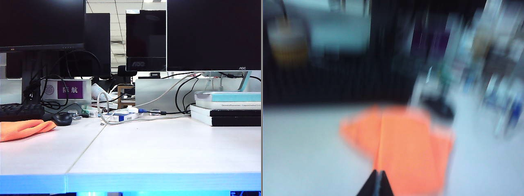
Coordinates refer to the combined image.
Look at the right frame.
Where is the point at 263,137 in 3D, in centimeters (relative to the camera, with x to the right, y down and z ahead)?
(-24.1, 7.0, 33.5)

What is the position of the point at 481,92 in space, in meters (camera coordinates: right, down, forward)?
(0.280, -0.021, 0.614)

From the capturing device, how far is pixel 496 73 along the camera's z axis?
683mm

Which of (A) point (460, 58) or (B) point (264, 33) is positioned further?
(A) point (460, 58)

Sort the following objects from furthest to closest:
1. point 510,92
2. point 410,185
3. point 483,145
point 510,92 → point 483,145 → point 410,185

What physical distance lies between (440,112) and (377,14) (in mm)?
311

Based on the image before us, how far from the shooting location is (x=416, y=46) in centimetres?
59.6

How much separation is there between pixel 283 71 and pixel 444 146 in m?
0.413

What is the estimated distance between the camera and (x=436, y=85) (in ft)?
2.022

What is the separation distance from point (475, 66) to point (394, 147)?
1.575ft

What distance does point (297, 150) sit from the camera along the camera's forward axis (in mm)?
321

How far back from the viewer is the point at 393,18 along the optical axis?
0.503 m

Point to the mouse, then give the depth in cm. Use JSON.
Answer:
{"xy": [438, 107], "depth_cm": 44.3}

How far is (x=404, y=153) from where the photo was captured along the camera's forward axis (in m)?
0.321

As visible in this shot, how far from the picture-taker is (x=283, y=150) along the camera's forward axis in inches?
12.55

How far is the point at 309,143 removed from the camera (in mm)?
339

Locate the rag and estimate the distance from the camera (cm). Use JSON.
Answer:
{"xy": [401, 151], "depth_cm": 32.3}

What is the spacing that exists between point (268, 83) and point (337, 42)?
0.935 ft

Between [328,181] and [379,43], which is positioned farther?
[379,43]
